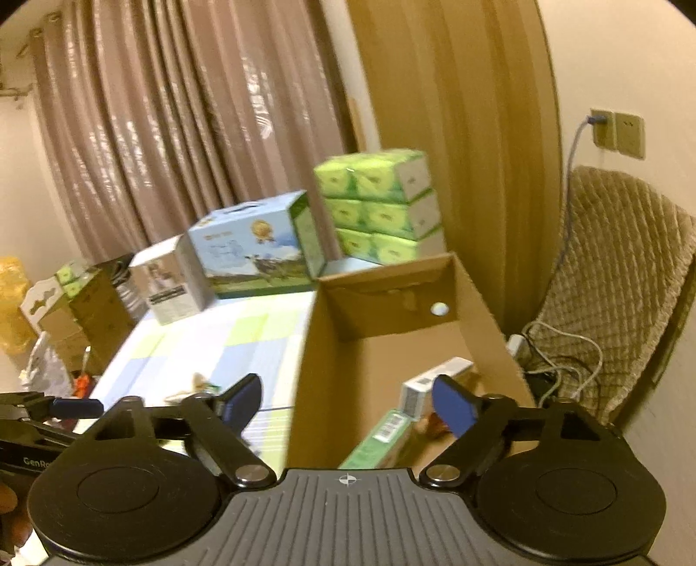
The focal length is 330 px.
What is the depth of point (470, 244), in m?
0.82
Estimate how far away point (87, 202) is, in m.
1.50
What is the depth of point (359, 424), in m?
0.42
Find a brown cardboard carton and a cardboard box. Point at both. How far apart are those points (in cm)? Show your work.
Brown cardboard carton: pixel (375, 333), depth ≈ 55.7 cm
Cardboard box: pixel (252, 248), depth ≈ 71.2 cm
Difference across the image ≈ 31.4 cm
Depth difference = 71.2 - 55.7 = 15.5 cm
Distance = sqrt(difference across the image^2 + depth difference^2) = sqrt(31.4^2 + 15.5^2) = 35.0 cm
